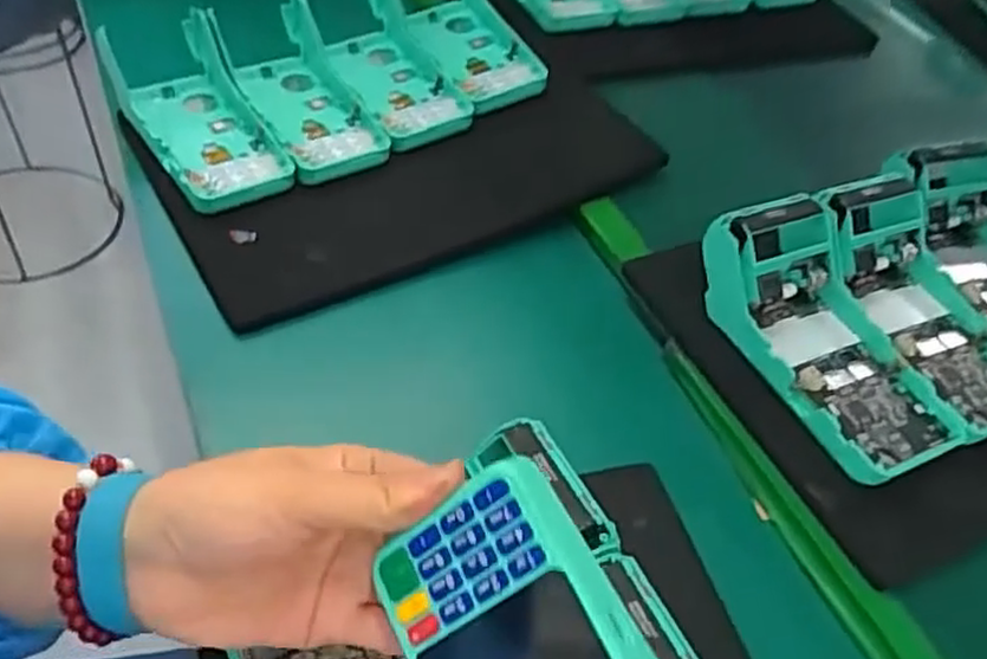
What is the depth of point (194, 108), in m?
0.575
